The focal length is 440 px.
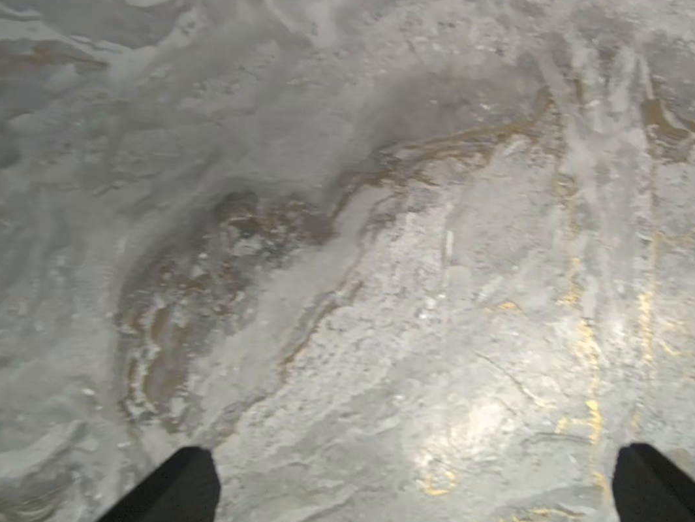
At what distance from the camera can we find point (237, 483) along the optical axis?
0.211m

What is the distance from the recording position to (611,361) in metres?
0.183

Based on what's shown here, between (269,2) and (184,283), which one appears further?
(184,283)

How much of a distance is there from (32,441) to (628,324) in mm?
262

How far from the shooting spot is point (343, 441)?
20.3cm

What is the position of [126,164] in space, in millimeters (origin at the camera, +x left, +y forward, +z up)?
(87, 192, 38)

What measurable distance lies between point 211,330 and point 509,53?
165mm

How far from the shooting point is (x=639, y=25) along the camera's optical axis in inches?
6.21

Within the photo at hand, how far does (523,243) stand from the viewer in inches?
7.01

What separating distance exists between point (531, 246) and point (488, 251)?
0.74 inches

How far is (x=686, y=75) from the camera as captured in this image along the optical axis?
158 millimetres

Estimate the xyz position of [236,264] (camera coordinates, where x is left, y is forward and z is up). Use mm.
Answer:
(44, 194, 0)

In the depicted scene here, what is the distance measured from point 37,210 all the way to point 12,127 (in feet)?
0.104

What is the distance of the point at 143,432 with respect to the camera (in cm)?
21.2

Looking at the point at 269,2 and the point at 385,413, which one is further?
the point at 385,413

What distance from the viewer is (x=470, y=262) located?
0.182 m

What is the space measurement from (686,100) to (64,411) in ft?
0.958

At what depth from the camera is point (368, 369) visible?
0.196 m

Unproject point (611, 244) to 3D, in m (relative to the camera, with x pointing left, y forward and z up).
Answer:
(-0.115, 0.174, 0.007)

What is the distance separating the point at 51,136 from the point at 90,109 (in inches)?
0.73
